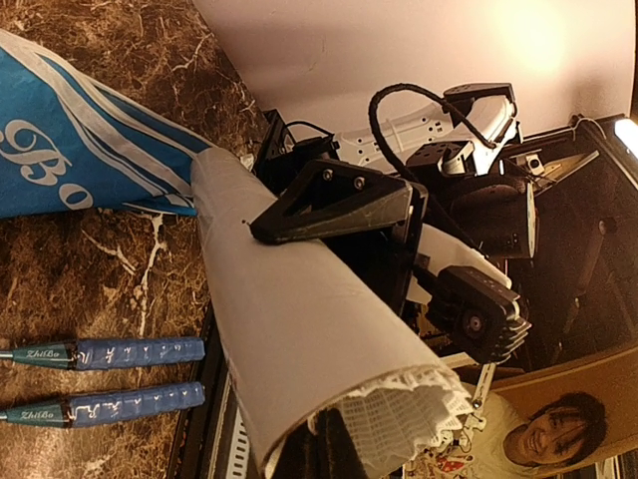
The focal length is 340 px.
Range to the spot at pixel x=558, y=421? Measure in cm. 66.8 centimeters
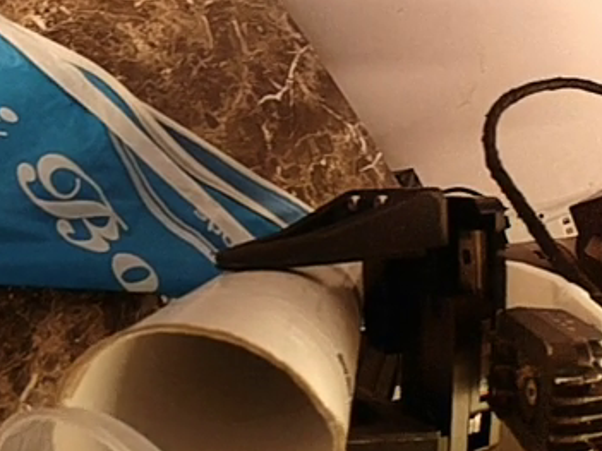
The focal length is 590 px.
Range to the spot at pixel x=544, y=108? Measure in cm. 75.2 centimeters
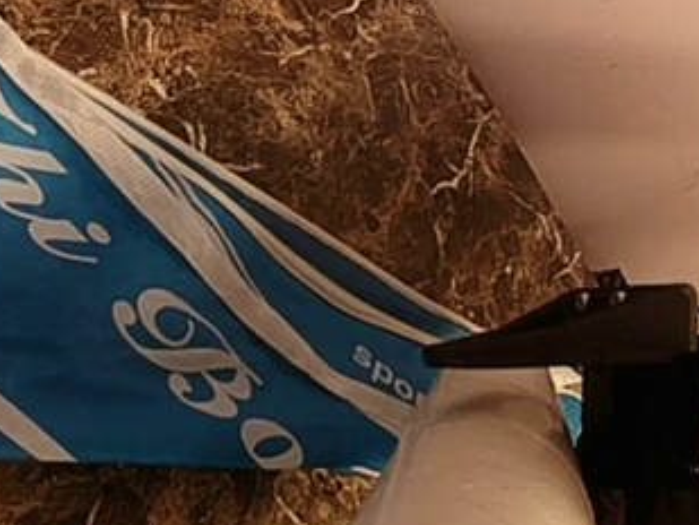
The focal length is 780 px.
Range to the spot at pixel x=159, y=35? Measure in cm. 42.1 centimeters
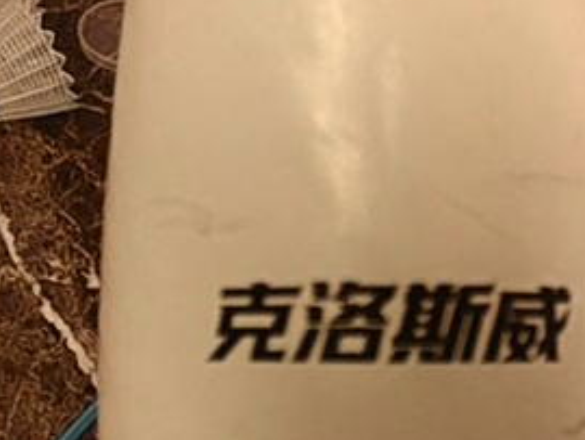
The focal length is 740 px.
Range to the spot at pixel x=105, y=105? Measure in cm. 38.5 centimeters
